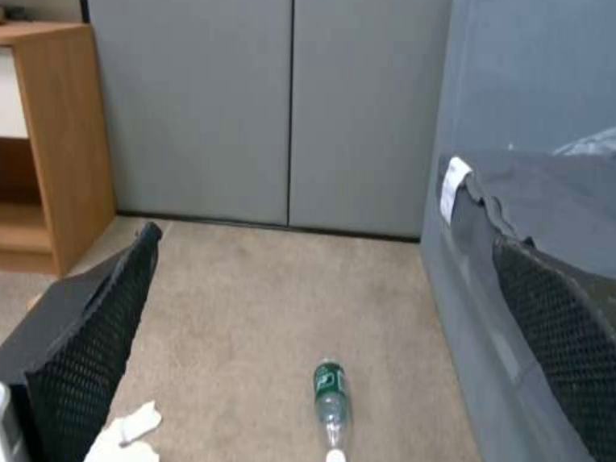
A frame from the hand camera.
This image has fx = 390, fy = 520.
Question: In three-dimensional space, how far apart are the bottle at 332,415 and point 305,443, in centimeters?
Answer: Looks like 5.7 cm.

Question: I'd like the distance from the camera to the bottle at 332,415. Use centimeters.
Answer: It's roughly 63.0 cm from the lens.

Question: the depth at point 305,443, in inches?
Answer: The depth is 24.9 in.

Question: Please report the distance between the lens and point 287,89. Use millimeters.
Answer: About 1097 mm from the camera.

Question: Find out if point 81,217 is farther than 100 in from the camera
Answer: Nope.

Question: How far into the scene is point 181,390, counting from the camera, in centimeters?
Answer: 70.7 cm or so.

